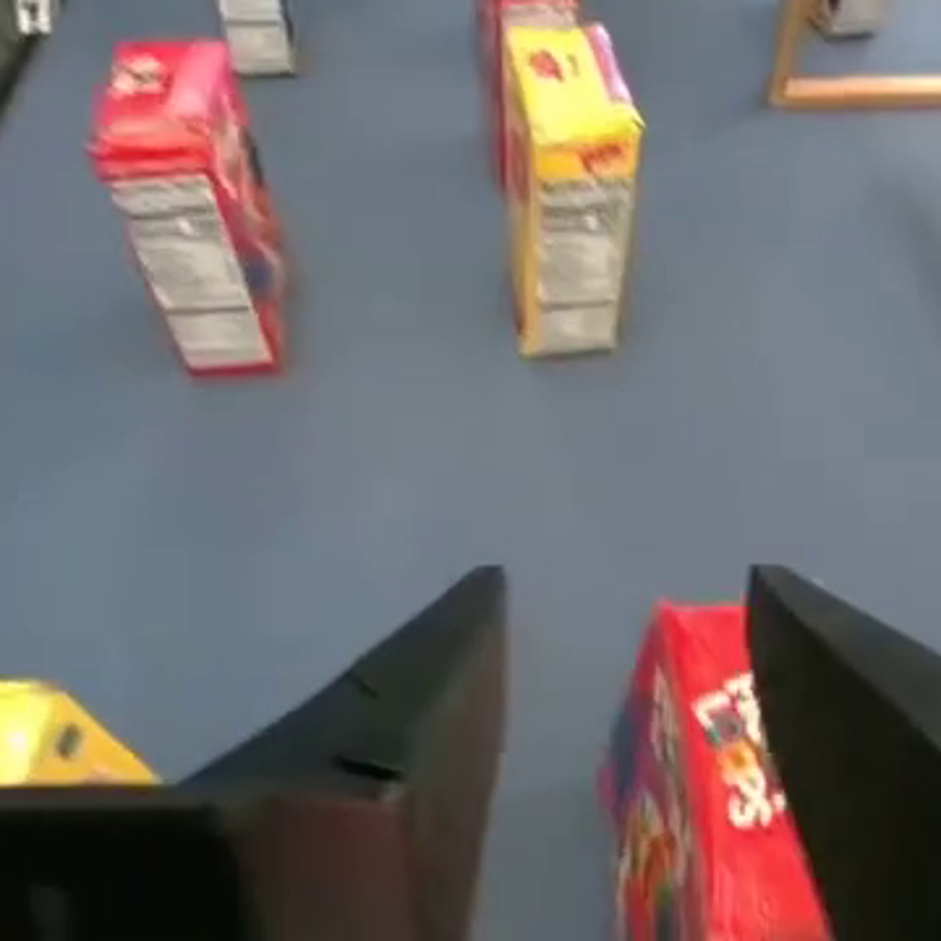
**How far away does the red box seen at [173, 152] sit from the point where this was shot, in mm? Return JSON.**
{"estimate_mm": 293}

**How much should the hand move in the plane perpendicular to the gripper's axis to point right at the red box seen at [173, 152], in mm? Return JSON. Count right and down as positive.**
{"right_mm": -147, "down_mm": -54}

